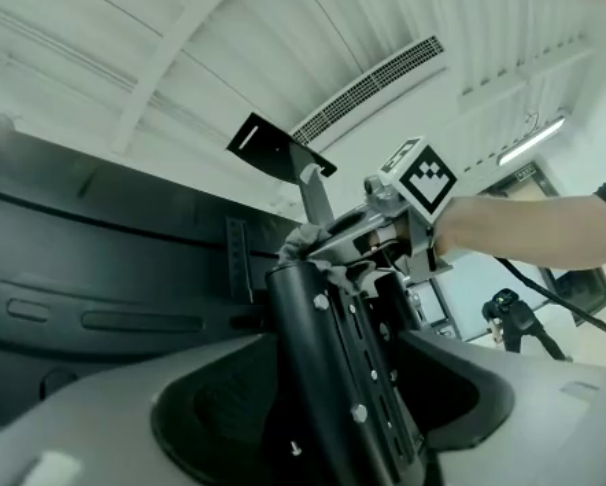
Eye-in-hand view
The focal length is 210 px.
depth order point column 328, row 235 vs point column 324, row 98 - farther: Point column 324, row 98
farther object (point column 326, row 301 | point column 257, row 59): Point column 257, row 59
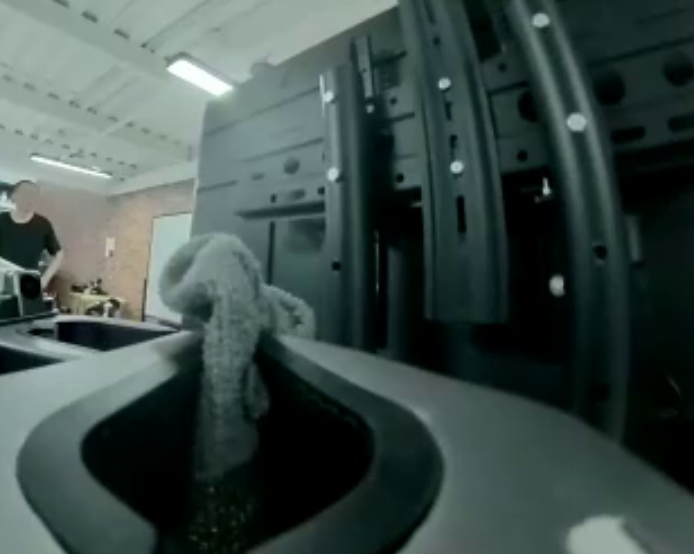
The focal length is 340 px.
depth order point column 50, row 59 vs point column 312, row 386 - farther: Point column 50, row 59
farther object (point column 165, row 226 | point column 273, row 14): Point column 165, row 226
